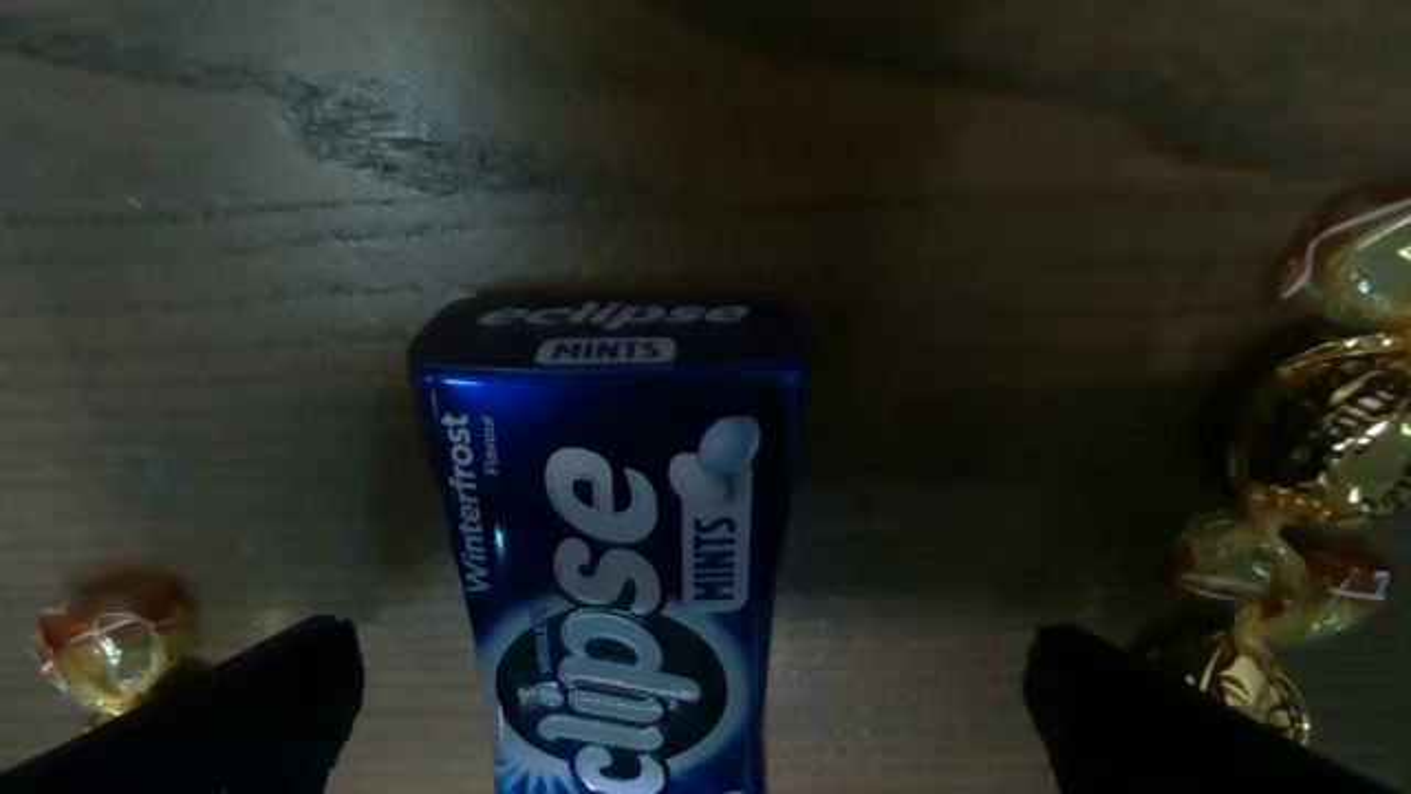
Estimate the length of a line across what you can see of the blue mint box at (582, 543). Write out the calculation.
Physical size ≈ 3.4 cm
Endpoints: (453, 543), (779, 543)
Size in the image = 779 - 453 = 326 px
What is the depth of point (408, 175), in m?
0.081
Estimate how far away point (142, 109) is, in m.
0.078
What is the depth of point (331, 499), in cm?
9.9
